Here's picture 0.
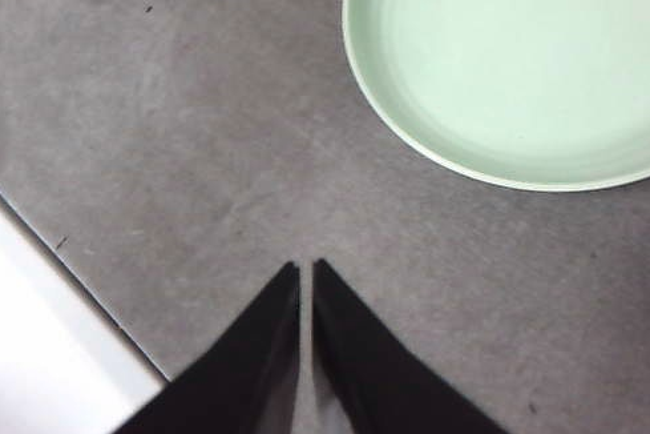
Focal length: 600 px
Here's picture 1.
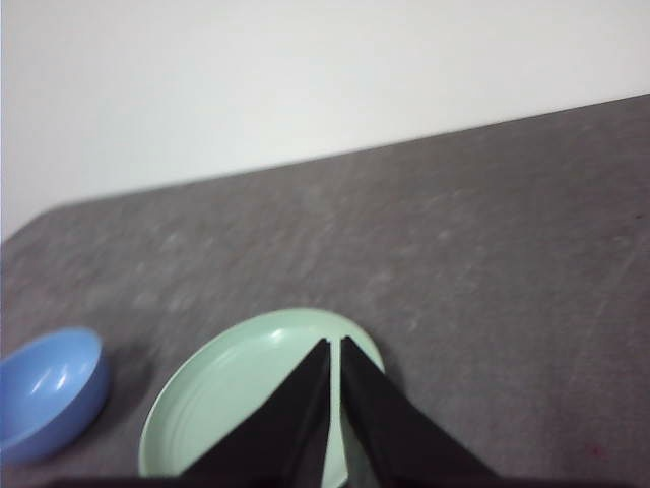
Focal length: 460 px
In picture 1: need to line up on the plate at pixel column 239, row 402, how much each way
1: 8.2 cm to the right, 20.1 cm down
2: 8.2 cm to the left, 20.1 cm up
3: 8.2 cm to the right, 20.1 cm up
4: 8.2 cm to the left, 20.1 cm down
4
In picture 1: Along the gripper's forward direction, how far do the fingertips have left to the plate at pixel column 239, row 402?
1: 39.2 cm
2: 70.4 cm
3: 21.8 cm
3
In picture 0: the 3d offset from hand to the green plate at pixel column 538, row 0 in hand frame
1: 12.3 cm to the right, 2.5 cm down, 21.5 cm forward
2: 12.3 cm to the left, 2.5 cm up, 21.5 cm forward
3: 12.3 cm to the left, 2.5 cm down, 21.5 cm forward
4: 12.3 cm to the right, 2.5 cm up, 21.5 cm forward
4
